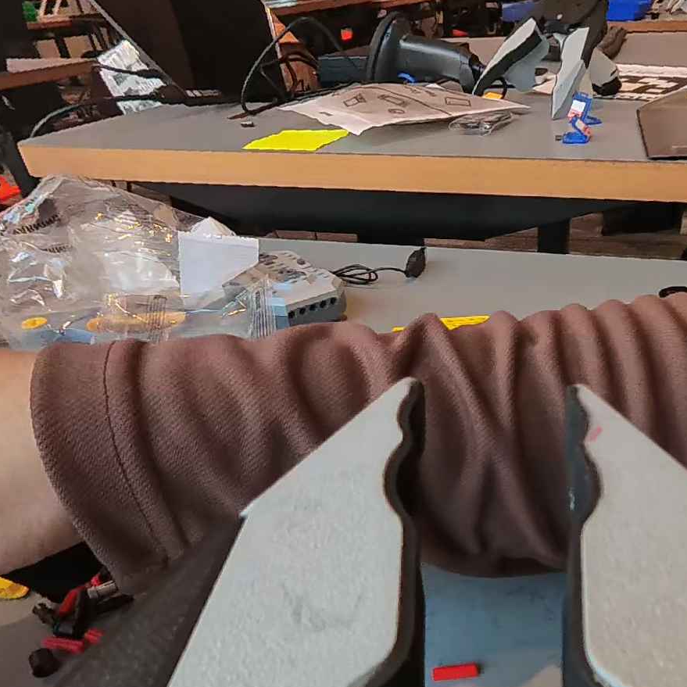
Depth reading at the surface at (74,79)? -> around 239.9 centimeters
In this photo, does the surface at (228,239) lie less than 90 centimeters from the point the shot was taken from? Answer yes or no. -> yes
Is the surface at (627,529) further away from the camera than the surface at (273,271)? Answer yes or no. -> no
